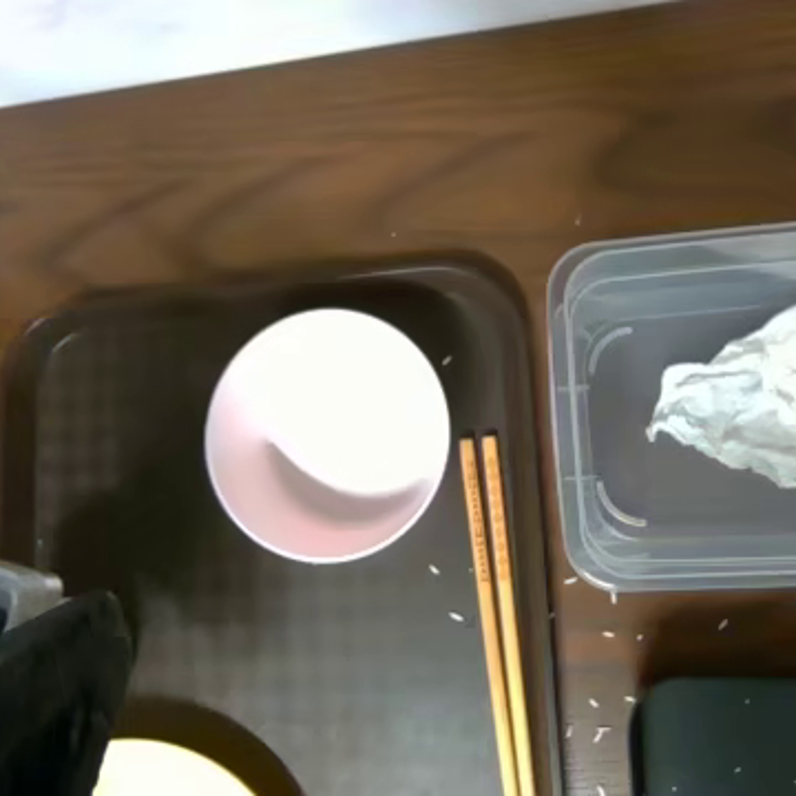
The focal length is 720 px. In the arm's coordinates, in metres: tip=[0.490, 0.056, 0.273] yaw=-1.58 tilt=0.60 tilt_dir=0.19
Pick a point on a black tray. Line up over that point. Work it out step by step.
Black tray: pixel (317, 655)
Spot straight below the gripper: (546, 549)
Gap right in the picture ≈ -0.120 m
Gap up in the picture ≈ -0.056 m
Picture right, in the arm's axes = (cos(yaw), sin(yaw)) = (cos(-1.58), sin(-1.58)) = (-0.009, -1.000)
Picture up, in the arm's axes = (-sin(yaw), cos(yaw)) = (1.000, -0.009)
Move = gap right × picture right + gap up × picture up = -0.120 × (-0.009, -1.000) + (-0.056) × (1.000, -0.009) = (-0.055, 0.121) m
Goal = tip + move = (0.490, 0.056) + (-0.055, 0.121) = (0.435, 0.177) m
Length of the move = √((-0.055)² + 0.121²) = 0.133 m
Lined up already (within 0.02 m)? 0.133 ≥ 0.02, so no
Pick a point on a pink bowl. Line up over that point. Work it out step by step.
Pink bowl: pixel (328, 412)
Spot straight below the gripper: (546, 549)
Gap right in the picture ≈ -0.116 m
Gap up in the picture ≈ 0.071 m
Picture right, in the arm's axes = (cos(yaw), sin(yaw)) = (cos(-1.58), sin(-1.58)) = (-0.009, -1.000)
Picture up, in the arm's axes = (-sin(yaw), cos(yaw)) = (1.000, -0.009)
Move = gap right × picture right + gap up × picture up = -0.116 × (-0.009, -1.000) + 0.071 × (1.000, -0.009) = (0.072, 0.115) m
Goal = tip + move = (0.490, 0.056) + (0.072, 0.115) = (0.562, 0.171) m
Length of the move = √(0.072² + 0.115²) = 0.136 m
Lined up already (within 0.02 m)? 0.136 ≥ 0.02, so no
